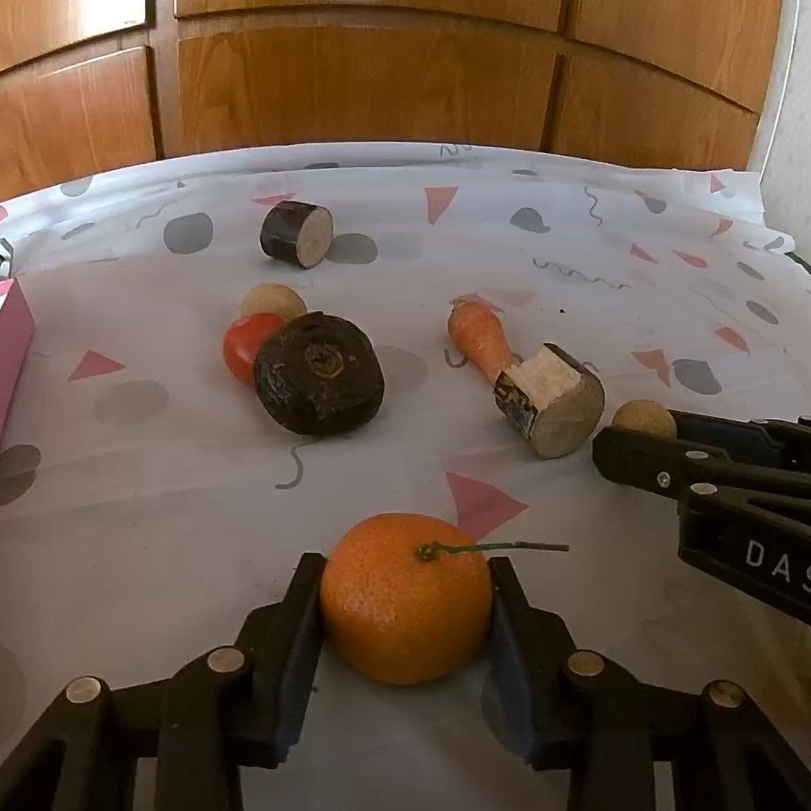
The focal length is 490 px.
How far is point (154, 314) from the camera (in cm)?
20.5
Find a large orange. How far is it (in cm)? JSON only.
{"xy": [404, 620], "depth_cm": 9.2}
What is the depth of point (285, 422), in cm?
15.1
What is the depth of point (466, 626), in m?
0.096
